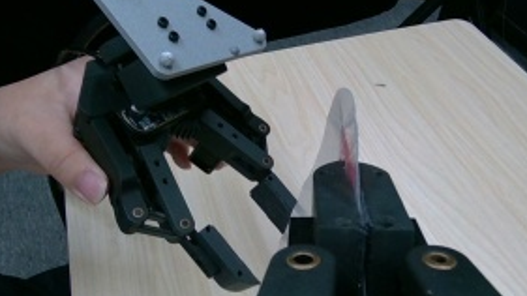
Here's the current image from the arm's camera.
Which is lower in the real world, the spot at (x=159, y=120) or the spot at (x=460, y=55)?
It's the spot at (x=460, y=55).
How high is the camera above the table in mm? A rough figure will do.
It's 340 mm up.
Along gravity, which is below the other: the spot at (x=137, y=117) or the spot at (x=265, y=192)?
It's the spot at (x=265, y=192).
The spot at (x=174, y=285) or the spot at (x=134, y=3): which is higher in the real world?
The spot at (x=134, y=3) is higher.
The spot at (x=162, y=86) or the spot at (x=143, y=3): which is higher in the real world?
The spot at (x=143, y=3) is higher.
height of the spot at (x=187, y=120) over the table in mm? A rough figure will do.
Its height is 177 mm.
